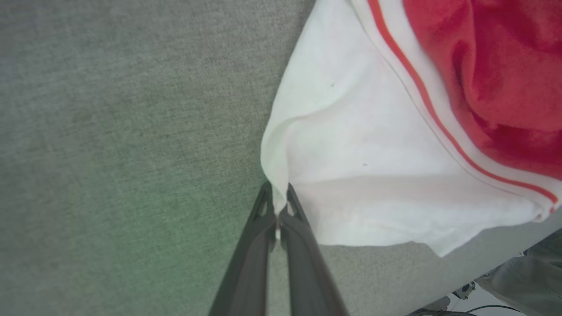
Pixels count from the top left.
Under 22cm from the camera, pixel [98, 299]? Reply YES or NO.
YES
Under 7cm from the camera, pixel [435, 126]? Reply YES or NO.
NO
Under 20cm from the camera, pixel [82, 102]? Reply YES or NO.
YES
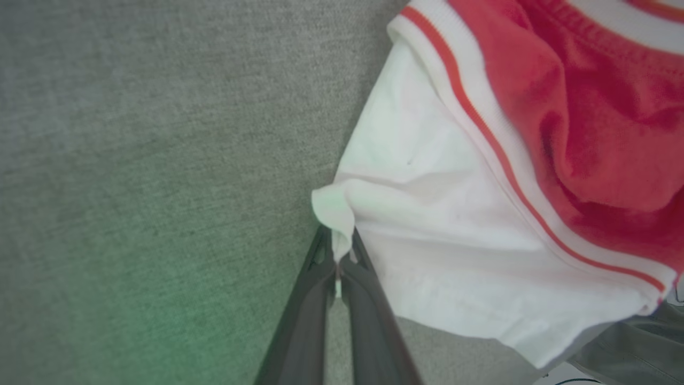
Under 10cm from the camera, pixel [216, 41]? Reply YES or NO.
YES
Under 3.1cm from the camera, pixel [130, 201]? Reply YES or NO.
NO
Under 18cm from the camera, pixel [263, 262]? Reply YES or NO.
YES
